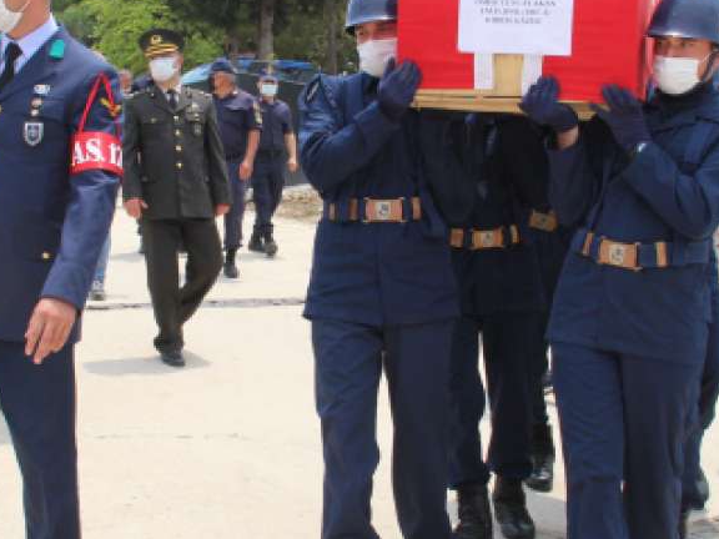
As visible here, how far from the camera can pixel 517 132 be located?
15.9 ft

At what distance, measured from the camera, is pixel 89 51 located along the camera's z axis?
3.84 meters

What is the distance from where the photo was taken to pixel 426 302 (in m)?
4.15

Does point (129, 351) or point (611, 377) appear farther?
point (129, 351)

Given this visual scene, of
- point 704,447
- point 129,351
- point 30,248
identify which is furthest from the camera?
point 129,351

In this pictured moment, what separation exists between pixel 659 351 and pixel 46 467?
196 centimetres

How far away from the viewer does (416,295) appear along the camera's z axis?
13.6ft

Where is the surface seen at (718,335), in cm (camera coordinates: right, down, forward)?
(147, 27, 512)

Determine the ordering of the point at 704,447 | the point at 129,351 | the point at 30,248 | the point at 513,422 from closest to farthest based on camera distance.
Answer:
1. the point at 30,248
2. the point at 513,422
3. the point at 704,447
4. the point at 129,351

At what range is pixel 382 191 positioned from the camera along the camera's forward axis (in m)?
4.20

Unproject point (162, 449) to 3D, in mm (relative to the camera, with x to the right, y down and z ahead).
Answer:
(-967, 887, 5936)

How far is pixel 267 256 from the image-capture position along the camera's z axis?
13453 millimetres

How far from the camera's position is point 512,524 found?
504cm

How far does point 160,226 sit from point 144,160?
1.60 ft

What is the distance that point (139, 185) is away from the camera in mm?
8162

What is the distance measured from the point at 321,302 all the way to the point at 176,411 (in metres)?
2.73

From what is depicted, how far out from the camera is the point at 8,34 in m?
3.78

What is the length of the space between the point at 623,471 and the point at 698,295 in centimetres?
63

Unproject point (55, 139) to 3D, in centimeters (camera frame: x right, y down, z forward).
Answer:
(-92, -40, 365)

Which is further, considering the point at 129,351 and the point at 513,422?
the point at 129,351

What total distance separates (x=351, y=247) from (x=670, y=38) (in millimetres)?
1236

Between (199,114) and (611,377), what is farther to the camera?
(199,114)

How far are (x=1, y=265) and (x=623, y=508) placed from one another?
216 centimetres
